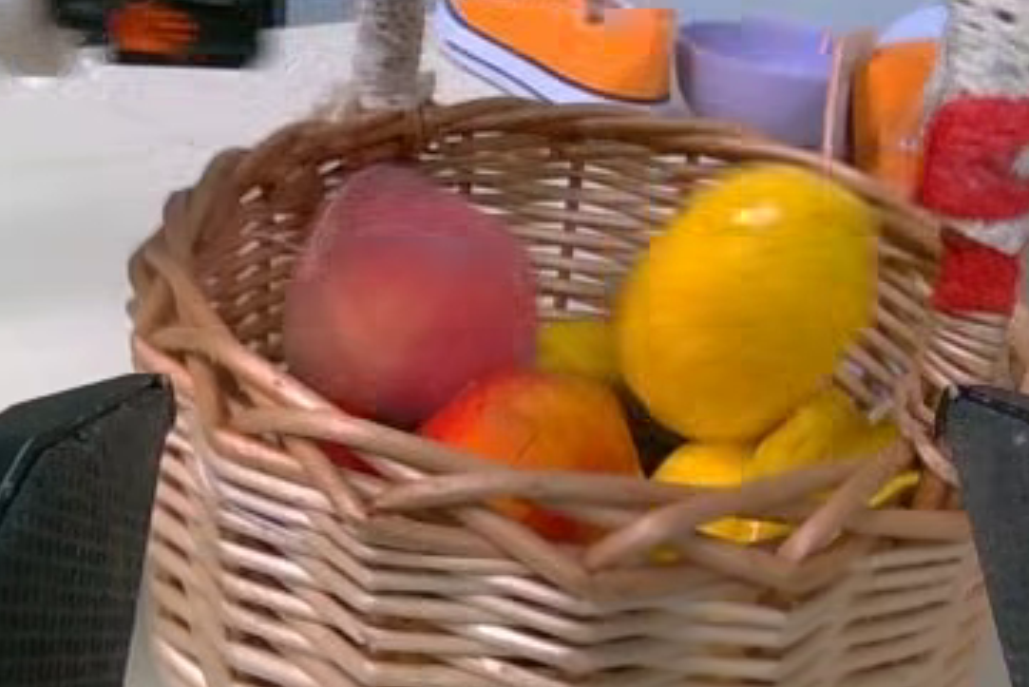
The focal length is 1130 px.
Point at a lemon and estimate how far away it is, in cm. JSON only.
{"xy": [748, 300], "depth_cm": 26.1}
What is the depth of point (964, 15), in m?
0.155
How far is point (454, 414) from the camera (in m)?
0.252
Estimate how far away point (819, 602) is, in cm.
17.9
